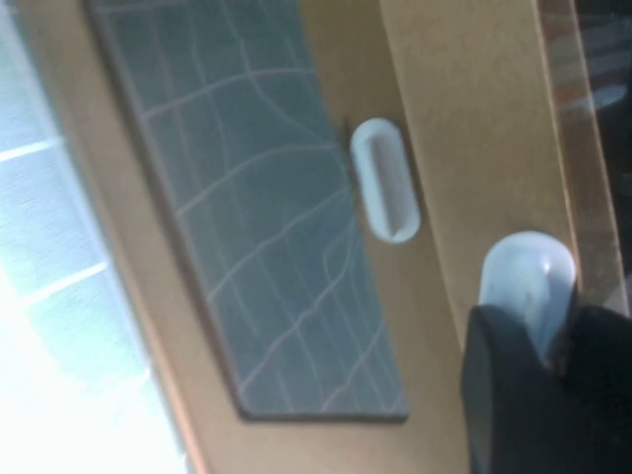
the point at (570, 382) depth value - 11.2 cm.
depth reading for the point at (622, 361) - 9.6 cm.
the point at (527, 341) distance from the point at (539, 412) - 2.6 cm.
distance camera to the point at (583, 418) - 7.3 cm.
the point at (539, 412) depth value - 7.5 cm.
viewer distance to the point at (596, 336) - 10.5 cm.
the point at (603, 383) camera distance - 10.1 cm.
